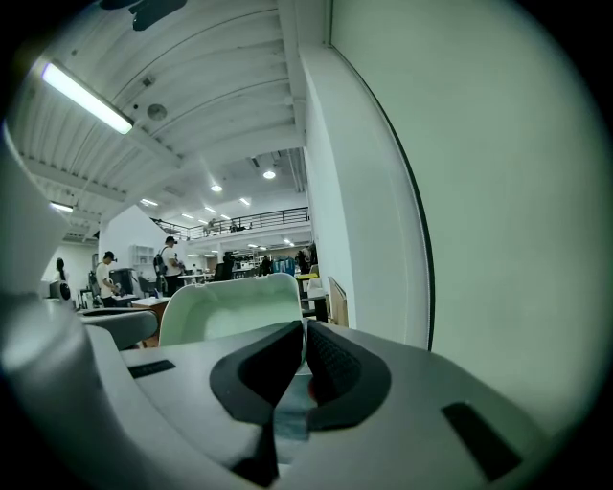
Prompt: In terms of distance from the camera, does the point at (x=261, y=295) exceed the point at (x=226, y=146)? Answer yes or no.
Response: no

Prompt: In this picture, how far from the camera is the point at (x=291, y=266)? Tell me briefly.
Response: Close to 118.5in.

Prompt: Say the depth of the point at (x=429, y=244). Tell me briefly.
Response: About 13.0in from the camera.

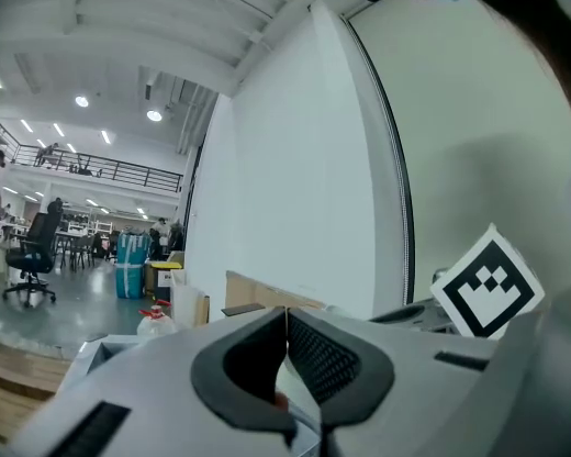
Prompt: In terms of distance from the camera, does the point at (x=156, y=308) exceed the point at (x=302, y=157)? Answer yes or no.
Response: yes

Prompt: In this picture, how far from the camera is the point at (x=271, y=153)? Tell me briefly.
Response: Close to 24.5in.

Prompt: Say the depth of the point at (x=310, y=214). Tell me briefly.
Response: About 16.0in from the camera.

